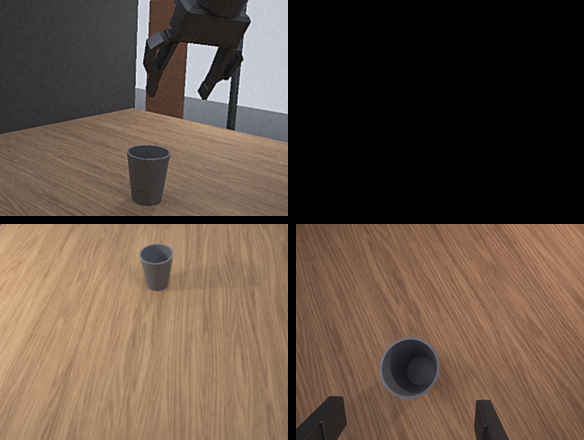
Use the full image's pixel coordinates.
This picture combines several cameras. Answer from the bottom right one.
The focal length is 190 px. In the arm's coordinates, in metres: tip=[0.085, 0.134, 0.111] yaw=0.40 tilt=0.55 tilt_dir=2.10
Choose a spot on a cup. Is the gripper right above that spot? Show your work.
Cup: pixel (409, 368)
Spot straight below the gripper: (437, 394)
Error right in the picture: about -0.045 m
Error up in the picture: about 0.039 m
Picture right, in the arm's axes = (cos(yaw), sin(yaw)) = (cos(0.40), sin(0.40)) = (0.921, 0.389)
Picture up, in the arm's axes = (-sin(yaw), cos(yaw)) = (-0.389, 0.921)
Move = error right * picture right + error up * picture up = -0.045 * (0.921, 0.389) + 0.039 * (-0.389, 0.921) = (-0.057, 0.018) m
Goal = tip + move = (0.085, 0.134) + (-0.057, 0.018) = (0.028, 0.152) m
Distance to move = sqrt((-0.057)^2 + 0.018^2) = 0.060 m
Lined up (within 0.02 m)? 0.060 >= 0.02, so no
